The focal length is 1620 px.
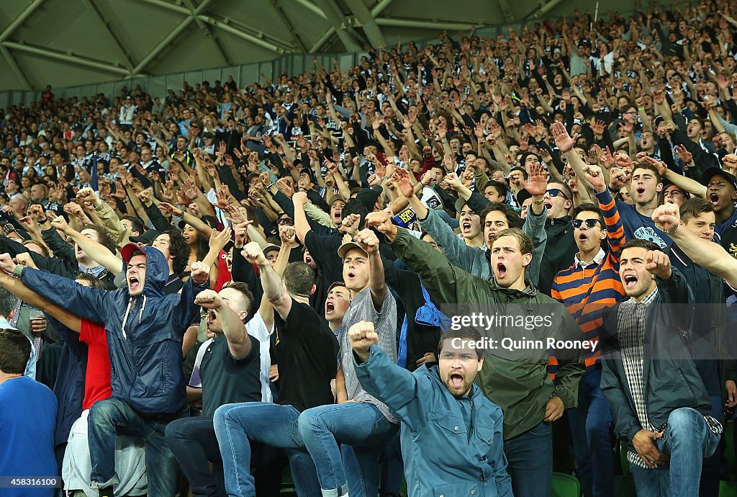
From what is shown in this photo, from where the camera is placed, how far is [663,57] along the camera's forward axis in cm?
2116

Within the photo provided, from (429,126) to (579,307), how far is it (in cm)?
1172

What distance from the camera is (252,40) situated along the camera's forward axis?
35.6m

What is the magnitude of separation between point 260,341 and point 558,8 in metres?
22.9

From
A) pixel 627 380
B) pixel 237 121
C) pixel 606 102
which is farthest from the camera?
pixel 237 121

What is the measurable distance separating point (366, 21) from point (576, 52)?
871 cm

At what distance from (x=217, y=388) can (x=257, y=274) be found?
2582mm

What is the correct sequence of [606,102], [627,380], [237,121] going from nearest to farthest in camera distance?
[627,380]
[606,102]
[237,121]

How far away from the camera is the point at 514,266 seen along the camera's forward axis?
780 centimetres

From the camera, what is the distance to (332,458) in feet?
24.5

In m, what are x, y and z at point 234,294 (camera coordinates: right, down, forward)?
(-0.72, 0.25, 8.71)

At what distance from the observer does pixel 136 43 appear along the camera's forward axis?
38.0 m

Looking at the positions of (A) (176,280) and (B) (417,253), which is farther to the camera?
(A) (176,280)

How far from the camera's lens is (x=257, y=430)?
787 cm

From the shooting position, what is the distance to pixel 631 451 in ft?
23.8

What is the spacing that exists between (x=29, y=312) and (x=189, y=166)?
1145cm

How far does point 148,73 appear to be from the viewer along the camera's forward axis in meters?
38.4

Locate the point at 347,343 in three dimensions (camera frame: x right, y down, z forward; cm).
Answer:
(-10, 47, 805)

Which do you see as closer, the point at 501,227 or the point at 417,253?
the point at 417,253

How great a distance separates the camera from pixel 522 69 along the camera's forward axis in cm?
2317

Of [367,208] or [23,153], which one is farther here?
[23,153]

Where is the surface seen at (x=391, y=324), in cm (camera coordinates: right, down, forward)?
(11, 37, 793)

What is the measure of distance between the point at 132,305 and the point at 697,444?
11.6 ft
